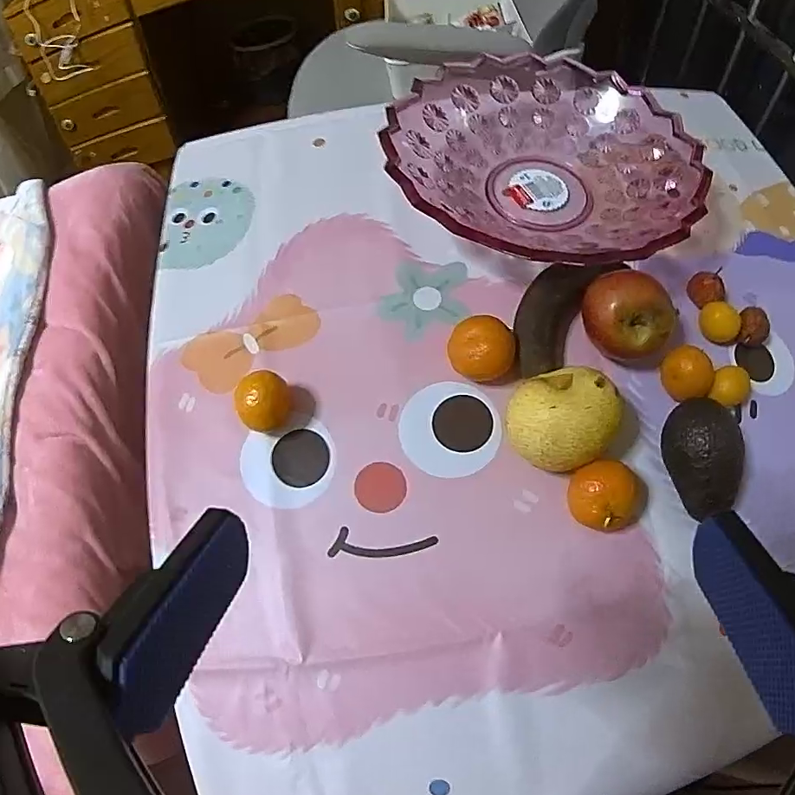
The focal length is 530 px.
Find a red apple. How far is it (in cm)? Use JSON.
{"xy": [627, 313], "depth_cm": 34.6}
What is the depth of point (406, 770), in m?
0.253
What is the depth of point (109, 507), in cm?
48.5
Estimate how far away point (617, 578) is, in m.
0.315
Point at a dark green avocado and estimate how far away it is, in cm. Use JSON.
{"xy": [701, 457], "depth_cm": 30.8}
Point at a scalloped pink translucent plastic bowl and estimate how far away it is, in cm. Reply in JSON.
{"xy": [451, 158], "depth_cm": 45.4}
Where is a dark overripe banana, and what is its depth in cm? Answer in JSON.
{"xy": [546, 318], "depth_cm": 37.4}
